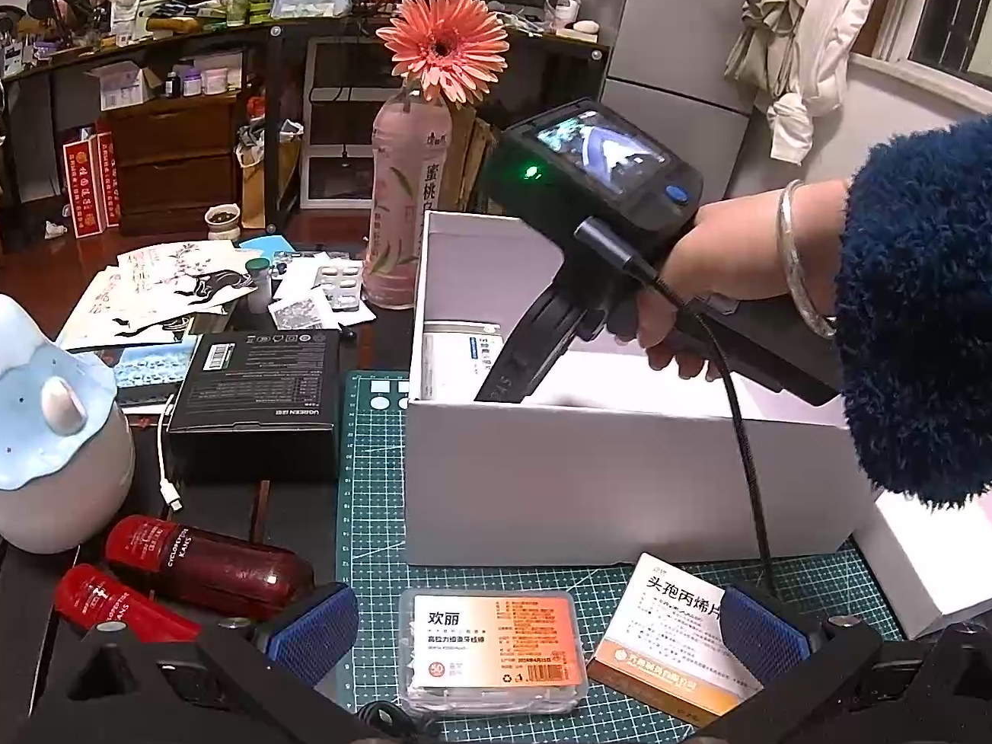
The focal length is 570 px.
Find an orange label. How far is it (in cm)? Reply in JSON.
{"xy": [494, 643], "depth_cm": 23.8}
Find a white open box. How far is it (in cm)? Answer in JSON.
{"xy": [620, 471], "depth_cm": 26.0}
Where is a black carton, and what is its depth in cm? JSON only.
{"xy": [262, 395], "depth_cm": 29.9}
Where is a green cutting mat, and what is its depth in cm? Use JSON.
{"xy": [376, 533], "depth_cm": 30.1}
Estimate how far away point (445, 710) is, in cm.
22.7
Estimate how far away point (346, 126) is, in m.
1.622
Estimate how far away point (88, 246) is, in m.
1.422
